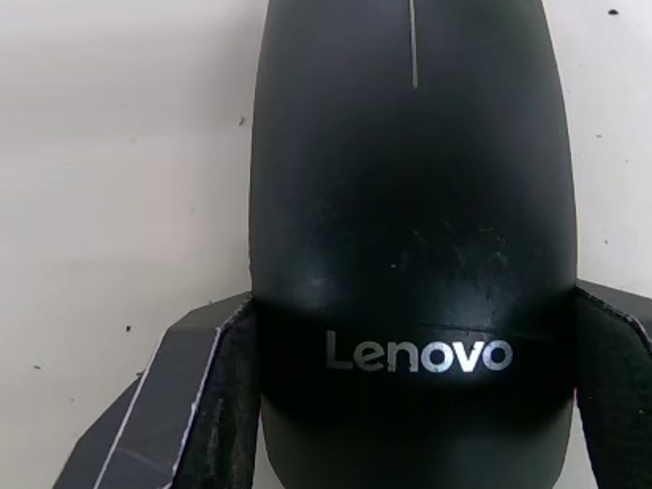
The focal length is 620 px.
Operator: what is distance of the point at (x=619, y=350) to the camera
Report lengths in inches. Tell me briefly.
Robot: The point at (x=619, y=350) sits about 2.9 inches away.
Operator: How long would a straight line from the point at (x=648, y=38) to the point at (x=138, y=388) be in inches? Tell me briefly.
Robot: About 5.1 inches.
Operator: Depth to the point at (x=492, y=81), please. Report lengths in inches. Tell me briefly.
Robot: It's roughly 3.9 inches from the lens.
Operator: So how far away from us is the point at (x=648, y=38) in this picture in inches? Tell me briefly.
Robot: Somewhere near 5.4 inches.
